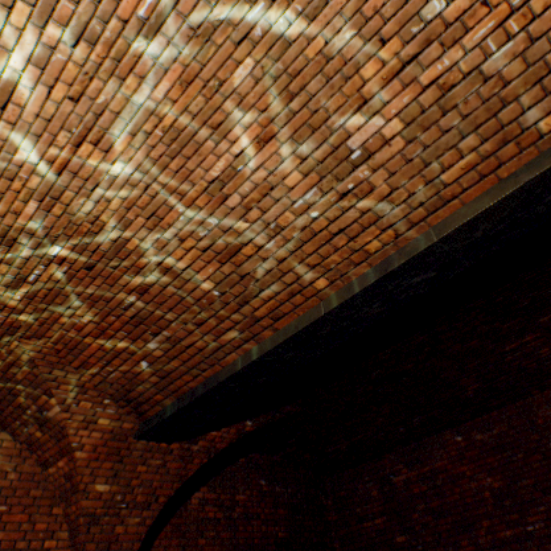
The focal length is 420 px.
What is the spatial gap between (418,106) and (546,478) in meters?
6.26

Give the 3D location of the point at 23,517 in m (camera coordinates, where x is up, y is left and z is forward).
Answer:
(-2.94, 3.05, 5.75)

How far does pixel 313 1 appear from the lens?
2277 mm

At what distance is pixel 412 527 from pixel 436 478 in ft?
3.09

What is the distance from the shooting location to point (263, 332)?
4419mm

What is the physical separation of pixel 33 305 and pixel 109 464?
8.73 ft

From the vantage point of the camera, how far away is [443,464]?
7430mm

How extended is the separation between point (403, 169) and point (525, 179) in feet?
2.80

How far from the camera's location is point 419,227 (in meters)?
3.32

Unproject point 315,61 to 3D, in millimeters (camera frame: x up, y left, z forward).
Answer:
(1326, -252, 2524)

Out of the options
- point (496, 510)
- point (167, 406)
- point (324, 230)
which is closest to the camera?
point (324, 230)

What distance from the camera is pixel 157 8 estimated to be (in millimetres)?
2302

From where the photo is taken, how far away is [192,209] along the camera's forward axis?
11.2ft

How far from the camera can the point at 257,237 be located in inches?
141

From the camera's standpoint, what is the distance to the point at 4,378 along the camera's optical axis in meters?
5.26

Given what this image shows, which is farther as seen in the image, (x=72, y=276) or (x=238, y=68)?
(x=72, y=276)

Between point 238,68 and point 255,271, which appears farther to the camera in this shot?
point 255,271

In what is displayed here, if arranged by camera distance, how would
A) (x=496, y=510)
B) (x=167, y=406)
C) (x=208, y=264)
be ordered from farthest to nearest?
(x=496, y=510) → (x=167, y=406) → (x=208, y=264)

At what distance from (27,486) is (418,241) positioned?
5.81 meters

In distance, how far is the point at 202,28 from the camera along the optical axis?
2.39 meters

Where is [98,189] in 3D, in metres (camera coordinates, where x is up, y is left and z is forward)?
(0.65, 1.29, 3.26)

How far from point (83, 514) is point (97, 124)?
503 cm

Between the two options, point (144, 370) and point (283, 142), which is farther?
point (144, 370)
